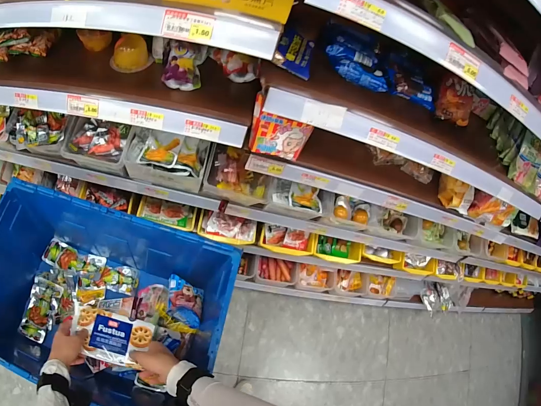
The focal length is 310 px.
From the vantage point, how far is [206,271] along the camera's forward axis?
0.757m

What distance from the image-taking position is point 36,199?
660 millimetres

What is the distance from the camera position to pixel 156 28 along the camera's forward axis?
350mm

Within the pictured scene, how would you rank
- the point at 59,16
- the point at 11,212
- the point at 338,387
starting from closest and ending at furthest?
the point at 59,16
the point at 11,212
the point at 338,387

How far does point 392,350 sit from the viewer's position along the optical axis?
4.657 feet

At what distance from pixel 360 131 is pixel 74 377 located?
0.822 m

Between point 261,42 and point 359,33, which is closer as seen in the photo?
point 261,42

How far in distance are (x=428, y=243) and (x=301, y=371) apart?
81.2 cm

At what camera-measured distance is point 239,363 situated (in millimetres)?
1189

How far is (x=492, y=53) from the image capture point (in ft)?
1.375

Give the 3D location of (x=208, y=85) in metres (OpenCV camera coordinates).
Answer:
(-0.119, -0.237, 0.584)

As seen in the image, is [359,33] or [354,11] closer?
[354,11]

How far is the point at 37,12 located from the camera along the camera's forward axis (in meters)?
0.303

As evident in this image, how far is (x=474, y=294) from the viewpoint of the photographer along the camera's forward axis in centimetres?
153.6

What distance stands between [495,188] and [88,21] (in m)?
0.874

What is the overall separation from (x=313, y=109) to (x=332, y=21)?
0.281 metres

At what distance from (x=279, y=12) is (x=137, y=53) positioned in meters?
0.319

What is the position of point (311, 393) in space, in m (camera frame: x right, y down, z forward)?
(0.214, 0.863, 1.216)

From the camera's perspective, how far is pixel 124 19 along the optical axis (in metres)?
0.337

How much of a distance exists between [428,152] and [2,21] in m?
0.806

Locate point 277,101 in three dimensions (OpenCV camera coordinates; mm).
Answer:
(13, -160, 471)

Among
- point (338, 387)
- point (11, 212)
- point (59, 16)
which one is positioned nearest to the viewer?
point (59, 16)
